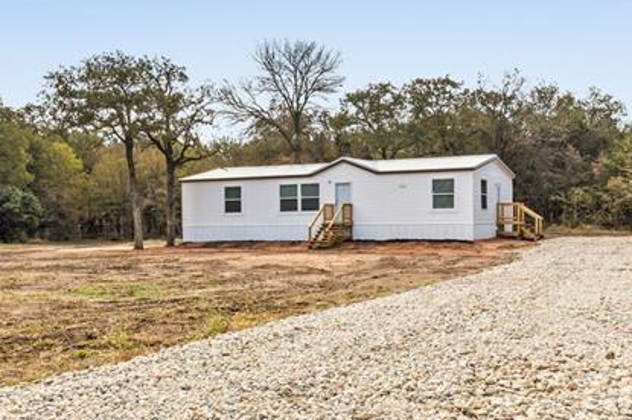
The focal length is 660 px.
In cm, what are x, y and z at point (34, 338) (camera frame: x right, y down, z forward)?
(-354, 162, 781)

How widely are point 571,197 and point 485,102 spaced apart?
22.8ft

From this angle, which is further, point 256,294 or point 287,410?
point 256,294

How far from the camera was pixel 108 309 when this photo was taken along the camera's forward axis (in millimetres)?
10034

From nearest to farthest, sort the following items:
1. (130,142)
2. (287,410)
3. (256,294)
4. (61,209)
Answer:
1. (287,410)
2. (256,294)
3. (130,142)
4. (61,209)

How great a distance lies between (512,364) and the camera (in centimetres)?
596

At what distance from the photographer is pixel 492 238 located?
25198 millimetres

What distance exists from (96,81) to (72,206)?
11.3m

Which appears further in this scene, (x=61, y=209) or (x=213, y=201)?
(x=61, y=209)

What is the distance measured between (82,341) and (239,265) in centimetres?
994

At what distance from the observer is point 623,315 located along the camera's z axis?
8.32 metres

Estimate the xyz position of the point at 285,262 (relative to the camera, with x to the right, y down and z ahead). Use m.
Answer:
(-0.95, 1.50, 18.24)

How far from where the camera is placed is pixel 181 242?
1078 inches

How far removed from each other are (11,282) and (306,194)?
43.6 feet

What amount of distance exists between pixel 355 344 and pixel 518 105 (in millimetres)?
33695

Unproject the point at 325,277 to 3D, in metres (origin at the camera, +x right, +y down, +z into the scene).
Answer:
(0.11, 1.50, 14.31)

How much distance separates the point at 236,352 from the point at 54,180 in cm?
3071

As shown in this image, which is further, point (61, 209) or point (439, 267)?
point (61, 209)

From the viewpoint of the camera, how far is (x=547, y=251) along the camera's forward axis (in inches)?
784

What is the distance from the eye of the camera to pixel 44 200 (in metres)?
33.8

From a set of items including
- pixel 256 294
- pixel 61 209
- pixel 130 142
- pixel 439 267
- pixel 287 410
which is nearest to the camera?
pixel 287 410

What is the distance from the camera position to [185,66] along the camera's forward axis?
26.7 metres

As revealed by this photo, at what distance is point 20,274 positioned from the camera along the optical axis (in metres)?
15.3
